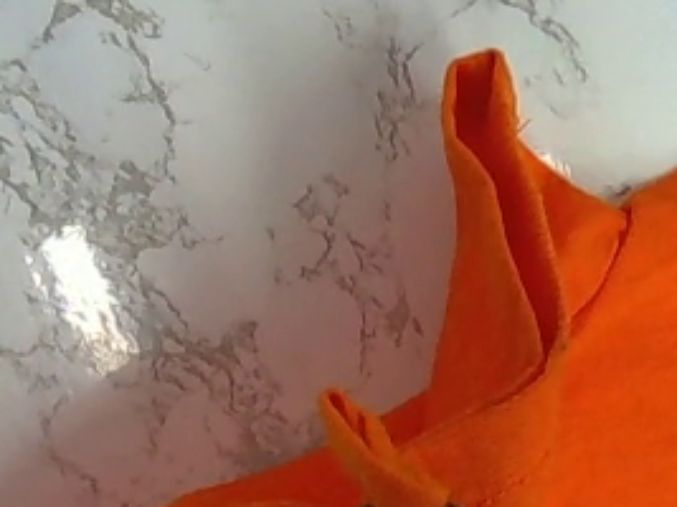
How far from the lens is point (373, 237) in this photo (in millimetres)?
227

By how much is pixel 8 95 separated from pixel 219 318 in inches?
2.48

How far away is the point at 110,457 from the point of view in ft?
0.760

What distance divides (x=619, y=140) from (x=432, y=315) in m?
0.058

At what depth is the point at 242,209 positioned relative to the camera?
0.224m

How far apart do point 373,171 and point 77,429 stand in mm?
90

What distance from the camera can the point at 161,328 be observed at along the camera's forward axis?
0.227 metres

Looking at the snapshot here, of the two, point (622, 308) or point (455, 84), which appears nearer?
point (455, 84)

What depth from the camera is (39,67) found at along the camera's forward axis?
0.215 meters

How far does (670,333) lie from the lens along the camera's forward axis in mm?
235

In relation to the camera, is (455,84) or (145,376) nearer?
(455,84)

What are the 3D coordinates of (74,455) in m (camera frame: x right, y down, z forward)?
(-0.061, 0.047, 0.231)

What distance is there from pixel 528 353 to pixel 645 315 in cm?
6.6

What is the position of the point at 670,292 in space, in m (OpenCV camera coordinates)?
(0.079, 0.009, 0.233)

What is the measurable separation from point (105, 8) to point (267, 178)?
0.047 m

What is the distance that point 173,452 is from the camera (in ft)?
0.763

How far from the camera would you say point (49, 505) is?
232 millimetres

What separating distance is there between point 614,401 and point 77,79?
142 millimetres

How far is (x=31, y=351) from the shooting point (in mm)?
226

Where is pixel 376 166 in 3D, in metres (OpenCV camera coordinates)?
(0.009, -0.019, 0.225)
